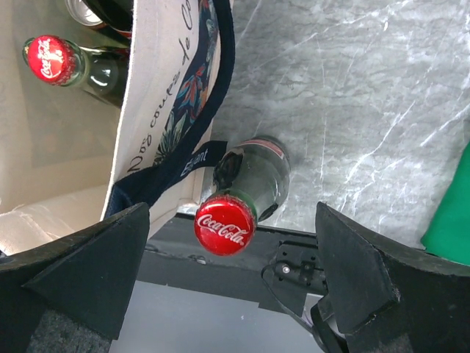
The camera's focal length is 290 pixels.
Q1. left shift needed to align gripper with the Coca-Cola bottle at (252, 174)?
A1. no

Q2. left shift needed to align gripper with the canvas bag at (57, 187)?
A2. yes

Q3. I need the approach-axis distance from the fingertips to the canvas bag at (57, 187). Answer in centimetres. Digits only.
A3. 10.9

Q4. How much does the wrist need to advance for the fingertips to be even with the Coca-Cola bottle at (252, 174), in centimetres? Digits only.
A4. 3.6

